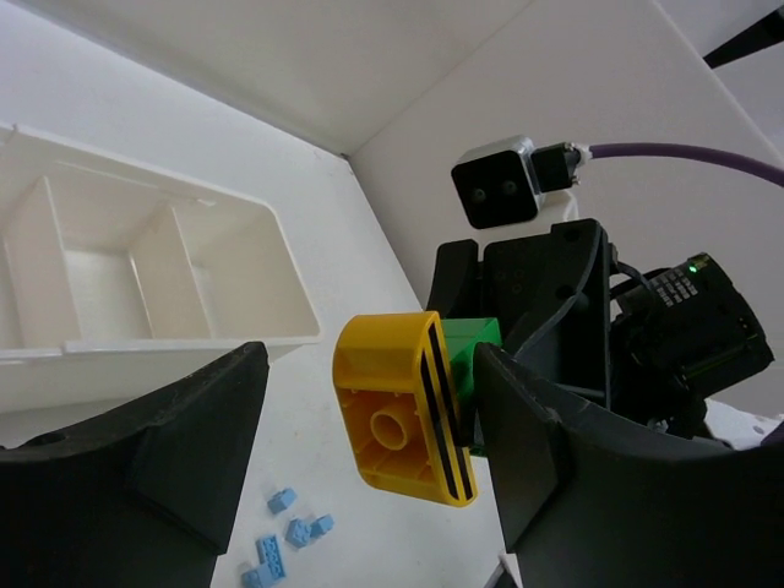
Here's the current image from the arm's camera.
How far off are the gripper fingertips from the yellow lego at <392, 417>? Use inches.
0.8 in
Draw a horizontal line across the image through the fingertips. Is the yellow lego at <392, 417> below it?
yes
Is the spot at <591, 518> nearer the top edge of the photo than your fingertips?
no
